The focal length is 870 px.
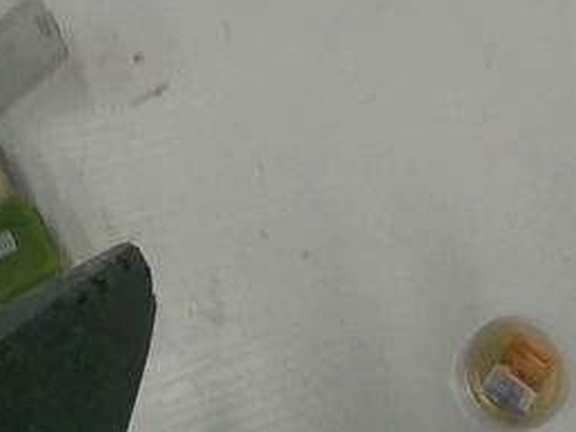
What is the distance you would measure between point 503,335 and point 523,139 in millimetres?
82

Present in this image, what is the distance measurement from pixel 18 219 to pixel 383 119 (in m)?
0.137

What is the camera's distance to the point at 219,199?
0.329 meters

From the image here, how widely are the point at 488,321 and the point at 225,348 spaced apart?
96 millimetres

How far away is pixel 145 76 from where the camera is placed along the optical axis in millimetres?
341

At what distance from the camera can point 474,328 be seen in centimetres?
31.8

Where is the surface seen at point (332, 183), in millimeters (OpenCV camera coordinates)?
(18, -12, 332)

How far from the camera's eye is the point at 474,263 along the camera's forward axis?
0.325 metres

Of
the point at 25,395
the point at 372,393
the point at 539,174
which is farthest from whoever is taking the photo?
the point at 539,174

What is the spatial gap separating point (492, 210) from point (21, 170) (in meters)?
0.176

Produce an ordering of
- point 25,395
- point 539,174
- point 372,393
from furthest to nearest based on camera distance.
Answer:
point 539,174 > point 372,393 > point 25,395

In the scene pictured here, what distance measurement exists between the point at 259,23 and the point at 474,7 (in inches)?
3.59

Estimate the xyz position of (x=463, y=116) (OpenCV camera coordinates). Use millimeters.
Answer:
(71, -40, 342)

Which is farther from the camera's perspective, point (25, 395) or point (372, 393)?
point (372, 393)

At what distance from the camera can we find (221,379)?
31.0cm

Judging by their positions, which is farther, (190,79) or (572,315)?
(190,79)

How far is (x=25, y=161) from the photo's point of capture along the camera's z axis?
33.0 centimetres

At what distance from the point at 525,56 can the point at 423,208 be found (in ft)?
0.269

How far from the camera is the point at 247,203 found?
328mm

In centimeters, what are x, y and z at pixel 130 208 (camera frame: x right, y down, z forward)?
(-5.6, -0.3, 32.6)

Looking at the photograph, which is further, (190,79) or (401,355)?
(190,79)

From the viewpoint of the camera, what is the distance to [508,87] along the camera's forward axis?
34.7cm

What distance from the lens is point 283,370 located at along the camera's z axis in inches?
12.27
